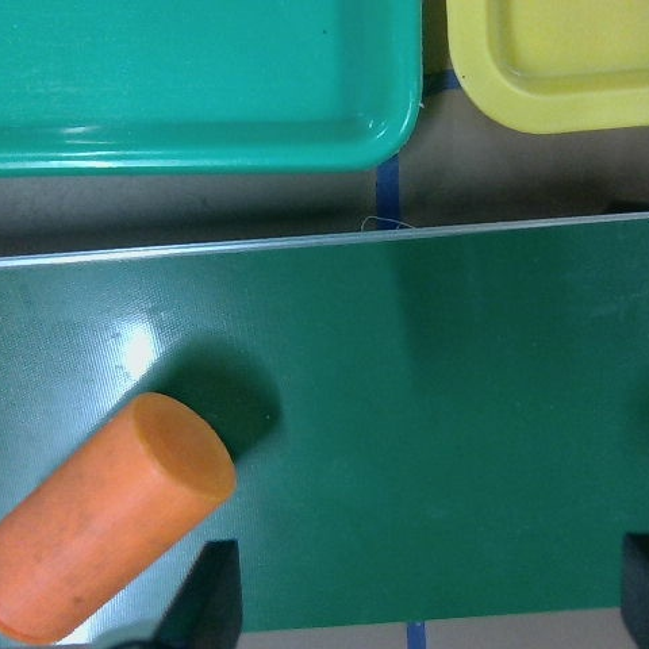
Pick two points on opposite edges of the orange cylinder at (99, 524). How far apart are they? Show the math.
Physical size ≈ 4.3 cm
Endpoints: (52, 474), (141, 570)
Apparent size = sqrt((141 - 52)^2 + (570 - 474)^2) = 131 px
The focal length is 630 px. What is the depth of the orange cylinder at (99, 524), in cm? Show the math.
Depth = focal length * physical size / apparent size = 630 * 4.3 / 131 = 20.7 cm
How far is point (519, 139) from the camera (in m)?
0.269
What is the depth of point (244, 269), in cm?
21.0
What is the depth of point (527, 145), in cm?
27.0
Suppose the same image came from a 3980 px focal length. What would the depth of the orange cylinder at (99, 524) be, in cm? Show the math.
Depth = focal length * physical size / apparent size = 3980 * 4.3 / 131 = 130.6 cm
